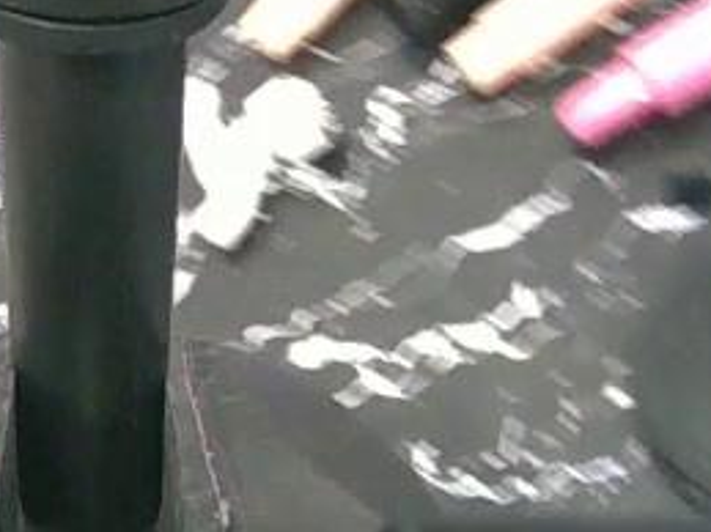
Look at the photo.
The depth of the spot at (253, 61) exceeds that of the spot at (28, 86) by fifty-seven centimetres.
Relative to the camera, the spot at (555, 275) sits at a depth of fifty-four centimetres.
Along the camera's viewing axis, the spot at (544, 165) is fifty-seven centimetres out.
distance from the spot at (531, 105) to the spot at (28, 86) is roughly fifty-one centimetres
Seen from the camera, the spot at (662, 154) lies at a depth of fifty-five centimetres.
Checking the spot at (531, 105) against the spot at (333, 505), the farther from the camera turns out to be the spot at (531, 105).
